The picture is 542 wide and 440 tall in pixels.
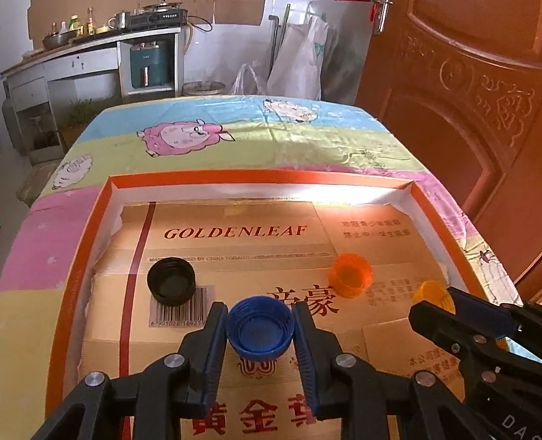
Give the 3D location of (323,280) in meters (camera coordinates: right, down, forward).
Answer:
(0.037, 0.042, 0.182)

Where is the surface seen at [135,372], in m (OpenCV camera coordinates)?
(-0.076, 0.084, 0.118)

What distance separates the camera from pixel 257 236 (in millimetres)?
208

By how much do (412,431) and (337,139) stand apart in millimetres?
378

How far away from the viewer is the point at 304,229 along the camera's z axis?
222mm

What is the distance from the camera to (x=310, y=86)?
3.965 ft

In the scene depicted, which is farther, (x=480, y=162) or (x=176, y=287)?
(x=480, y=162)

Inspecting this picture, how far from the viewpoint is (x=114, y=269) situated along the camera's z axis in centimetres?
16.4

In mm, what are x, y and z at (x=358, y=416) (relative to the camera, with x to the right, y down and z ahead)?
(23, 49, 52)

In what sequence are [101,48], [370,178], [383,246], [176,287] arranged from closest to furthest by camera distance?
[176,287]
[383,246]
[370,178]
[101,48]

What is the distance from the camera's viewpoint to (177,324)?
14.3 cm

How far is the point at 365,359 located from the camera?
0.145 m

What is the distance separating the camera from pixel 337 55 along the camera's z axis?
1.303m

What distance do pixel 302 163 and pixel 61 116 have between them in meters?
1.783

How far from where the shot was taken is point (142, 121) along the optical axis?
365 mm

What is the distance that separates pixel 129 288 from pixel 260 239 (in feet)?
0.342

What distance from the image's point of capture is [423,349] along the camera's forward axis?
153 mm

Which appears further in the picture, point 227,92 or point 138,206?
point 227,92

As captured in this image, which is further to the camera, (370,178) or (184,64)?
(184,64)

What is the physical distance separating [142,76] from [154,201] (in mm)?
1485

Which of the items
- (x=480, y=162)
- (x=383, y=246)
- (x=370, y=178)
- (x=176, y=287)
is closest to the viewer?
(x=176, y=287)

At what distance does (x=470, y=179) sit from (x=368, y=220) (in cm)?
47.1

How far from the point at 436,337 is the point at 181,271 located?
153 millimetres
